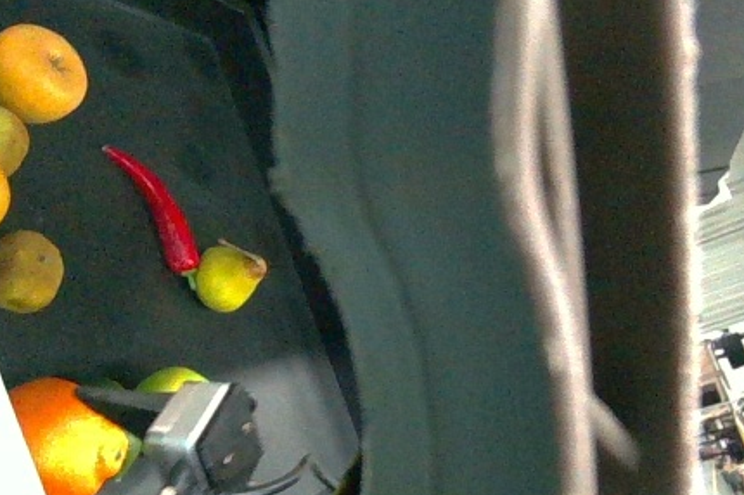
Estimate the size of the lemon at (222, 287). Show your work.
Actual size ~ 7.1 cm
Edge pixels: (212, 309), (241, 250)
Size in pixels = sqrt((241 - 212)**2 + (309 - 250)**2) = 66 px
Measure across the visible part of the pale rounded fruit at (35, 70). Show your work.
Actual size ~ 8.1 cm
Edge pixels: (2, 104), (67, 39)
Size in pixels = sqrt((67 - 2)**2 + (104 - 39)**2) = 92 px
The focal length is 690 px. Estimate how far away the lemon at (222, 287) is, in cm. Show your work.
Distance from the camera = focal length * actual size / size in pixels = 690 * 7.1 / 66 = 74.2 cm
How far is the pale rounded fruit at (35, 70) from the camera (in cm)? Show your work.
Distance from the camera = focal length * actual size / size in pixels = 690 * 8.1 / 92 = 60.8 cm
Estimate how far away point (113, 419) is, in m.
0.468
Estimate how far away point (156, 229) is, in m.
0.727
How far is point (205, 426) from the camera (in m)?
0.411
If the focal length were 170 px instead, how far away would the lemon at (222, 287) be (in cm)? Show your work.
Distance from the camera = focal length * actual size / size in pixels = 170 * 7.1 / 66 = 18.3 cm
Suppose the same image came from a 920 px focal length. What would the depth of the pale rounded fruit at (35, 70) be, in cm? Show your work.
Distance from the camera = focal length * actual size / size in pixels = 920 * 8.1 / 92 = 81.0 cm
